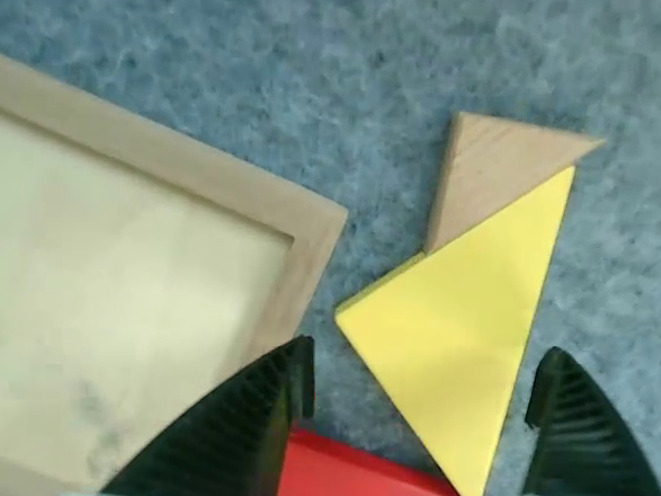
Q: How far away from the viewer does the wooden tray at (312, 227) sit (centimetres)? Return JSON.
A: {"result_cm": 13.2}
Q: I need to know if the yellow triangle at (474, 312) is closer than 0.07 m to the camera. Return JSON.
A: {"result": false}
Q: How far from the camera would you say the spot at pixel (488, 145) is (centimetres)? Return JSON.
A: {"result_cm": 12.1}
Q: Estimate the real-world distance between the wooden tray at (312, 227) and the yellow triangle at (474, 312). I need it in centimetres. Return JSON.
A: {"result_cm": 4.8}
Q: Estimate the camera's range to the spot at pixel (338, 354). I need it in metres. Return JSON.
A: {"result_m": 0.145}
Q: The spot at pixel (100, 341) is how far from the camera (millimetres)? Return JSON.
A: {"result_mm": 142}
